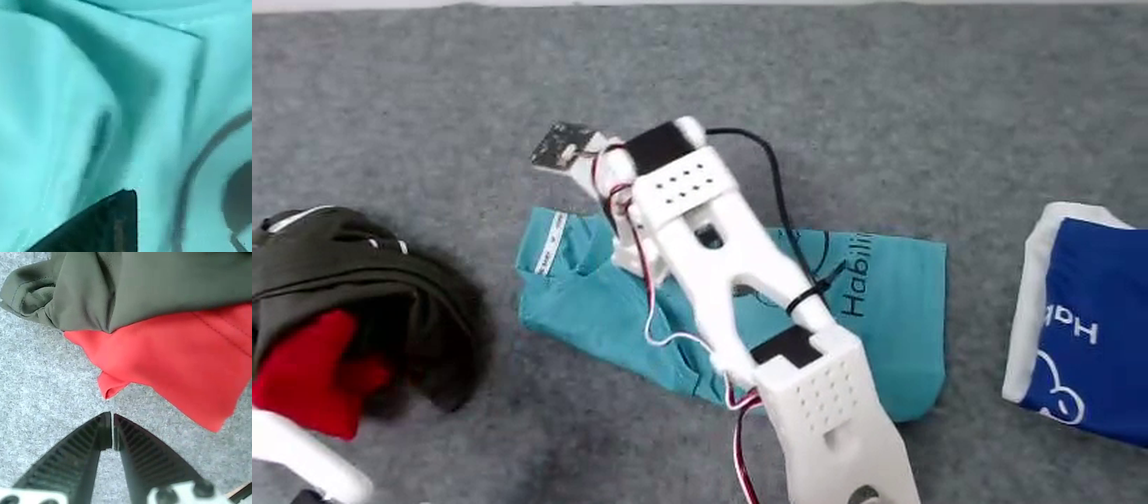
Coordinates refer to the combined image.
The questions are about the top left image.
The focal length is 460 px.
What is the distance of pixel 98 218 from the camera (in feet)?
0.39

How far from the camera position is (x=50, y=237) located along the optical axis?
0.11m

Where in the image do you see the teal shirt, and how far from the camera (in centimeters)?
[37, 35], 13.4 centimeters

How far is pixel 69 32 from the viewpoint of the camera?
0.443 ft

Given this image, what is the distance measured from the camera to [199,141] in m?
0.14

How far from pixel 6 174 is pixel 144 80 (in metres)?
0.05

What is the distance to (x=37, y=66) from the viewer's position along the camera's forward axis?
138mm

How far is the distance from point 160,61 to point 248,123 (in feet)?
0.11

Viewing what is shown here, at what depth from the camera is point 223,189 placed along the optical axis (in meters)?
0.15

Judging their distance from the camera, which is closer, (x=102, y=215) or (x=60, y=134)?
(x=102, y=215)

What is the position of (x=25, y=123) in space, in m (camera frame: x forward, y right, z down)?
(0.144, -0.030, -0.001)

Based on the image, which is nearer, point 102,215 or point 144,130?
point 102,215

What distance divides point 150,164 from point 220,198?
0.03 meters

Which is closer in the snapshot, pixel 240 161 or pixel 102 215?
pixel 102 215

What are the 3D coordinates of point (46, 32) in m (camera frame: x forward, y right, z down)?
(0.133, -0.022, -0.026)

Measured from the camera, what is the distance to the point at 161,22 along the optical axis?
13.2 centimetres

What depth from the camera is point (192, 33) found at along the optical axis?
5.24 inches

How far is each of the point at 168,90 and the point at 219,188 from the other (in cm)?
3.8
